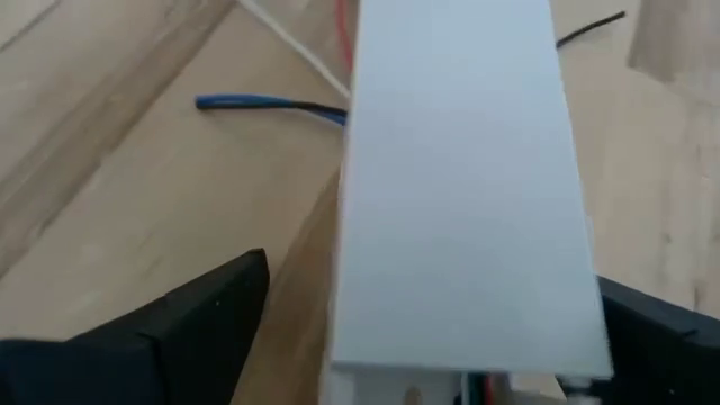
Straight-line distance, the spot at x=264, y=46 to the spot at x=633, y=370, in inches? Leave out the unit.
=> 6.2
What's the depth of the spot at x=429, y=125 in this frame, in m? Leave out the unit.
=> 0.078
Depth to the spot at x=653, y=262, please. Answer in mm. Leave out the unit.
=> 138
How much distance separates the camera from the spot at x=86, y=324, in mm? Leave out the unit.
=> 108
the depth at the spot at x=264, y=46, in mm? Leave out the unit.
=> 151
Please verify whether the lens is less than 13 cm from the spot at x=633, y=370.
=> Yes.
